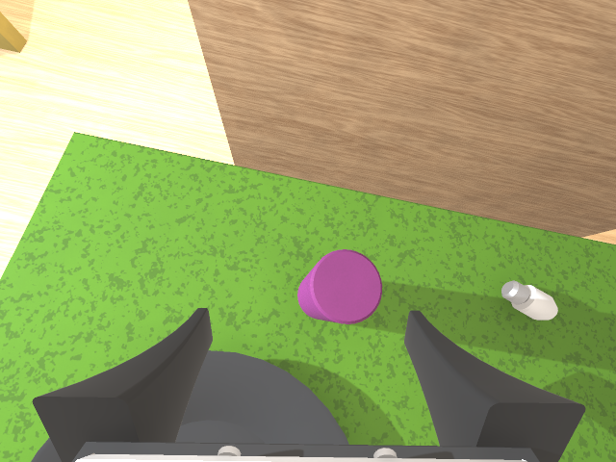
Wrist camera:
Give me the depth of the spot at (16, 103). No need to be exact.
~955 millimetres

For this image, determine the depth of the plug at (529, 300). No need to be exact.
~209 millimetres

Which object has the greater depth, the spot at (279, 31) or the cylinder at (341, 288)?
the spot at (279, 31)

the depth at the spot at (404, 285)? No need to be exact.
~220 millimetres

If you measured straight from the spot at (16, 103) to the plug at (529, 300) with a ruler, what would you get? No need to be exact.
~1475 millimetres

